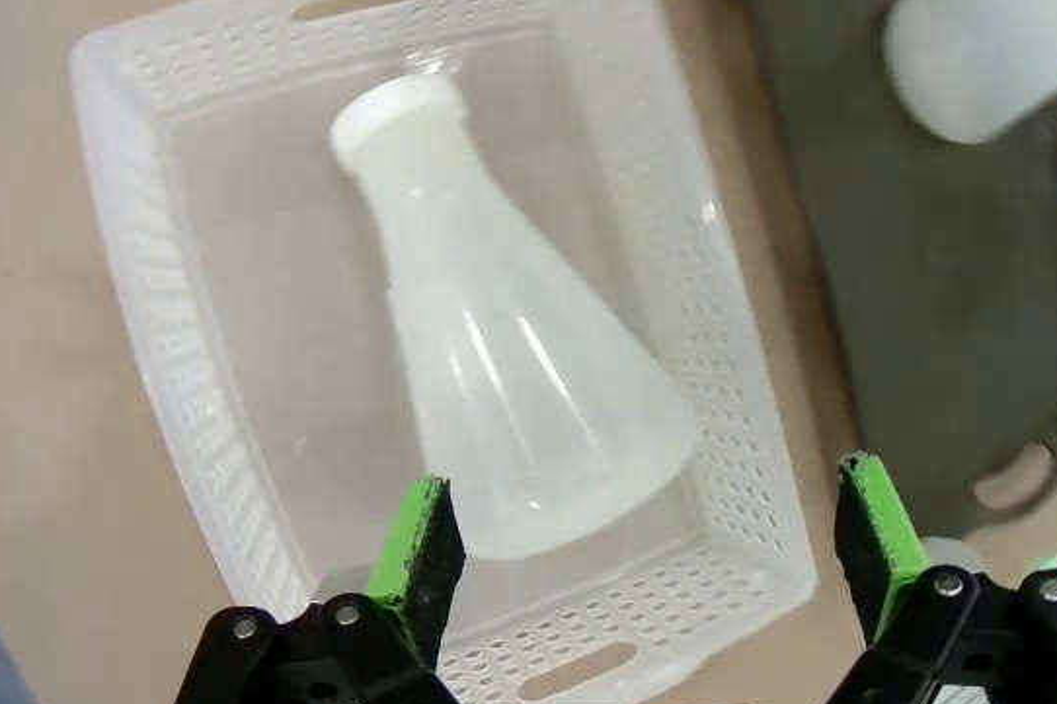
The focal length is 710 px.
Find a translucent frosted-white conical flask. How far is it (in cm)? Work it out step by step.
Pixel: (511, 392)
Endpoints: (392, 80), (601, 527)
Apparent size = sqrt((601 - 392)**2 + (527 - 80)**2) = 493 px
Real size ~ 17.3 cm
Distance = focal length * real size / apparent size = 710 * 17.3 / 493 = 24.9 cm
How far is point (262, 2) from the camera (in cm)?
20.5
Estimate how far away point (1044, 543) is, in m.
0.462
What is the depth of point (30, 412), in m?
0.223
